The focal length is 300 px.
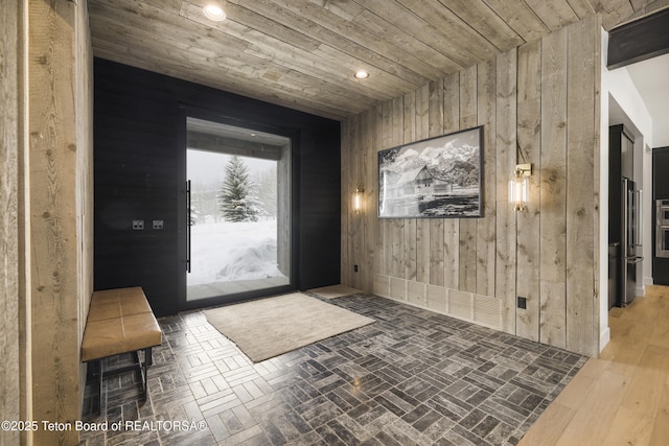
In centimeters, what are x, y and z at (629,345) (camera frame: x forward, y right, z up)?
(307, 302, -125)

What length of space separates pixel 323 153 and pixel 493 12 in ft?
11.1

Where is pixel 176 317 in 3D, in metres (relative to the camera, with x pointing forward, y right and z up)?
(3.98, -2.09, -1.24)

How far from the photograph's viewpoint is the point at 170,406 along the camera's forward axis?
6.89ft

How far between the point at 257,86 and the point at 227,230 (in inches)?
85.6

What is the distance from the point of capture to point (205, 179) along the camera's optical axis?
4.45 metres

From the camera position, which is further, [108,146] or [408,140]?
[408,140]

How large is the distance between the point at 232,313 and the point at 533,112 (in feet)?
14.2

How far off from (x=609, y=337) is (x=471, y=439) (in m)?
2.59

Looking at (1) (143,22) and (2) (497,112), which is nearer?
(1) (143,22)

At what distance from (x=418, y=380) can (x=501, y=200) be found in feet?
7.38

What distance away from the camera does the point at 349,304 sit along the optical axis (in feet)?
14.9

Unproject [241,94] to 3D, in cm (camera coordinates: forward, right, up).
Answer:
(454, -140, 194)

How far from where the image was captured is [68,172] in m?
1.83

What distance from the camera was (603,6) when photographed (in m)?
2.64

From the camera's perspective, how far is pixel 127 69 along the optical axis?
3.69m

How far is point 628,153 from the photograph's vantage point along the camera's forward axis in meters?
4.64

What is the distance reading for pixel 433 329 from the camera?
11.5 feet

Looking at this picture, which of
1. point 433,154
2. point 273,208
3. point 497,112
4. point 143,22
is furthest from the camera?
point 273,208

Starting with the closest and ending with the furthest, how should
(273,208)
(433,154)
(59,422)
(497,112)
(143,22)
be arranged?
(59,422) < (143,22) < (497,112) < (433,154) < (273,208)

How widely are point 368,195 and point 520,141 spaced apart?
2473 mm

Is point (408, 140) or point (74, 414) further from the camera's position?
point (408, 140)

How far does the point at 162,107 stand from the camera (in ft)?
13.0
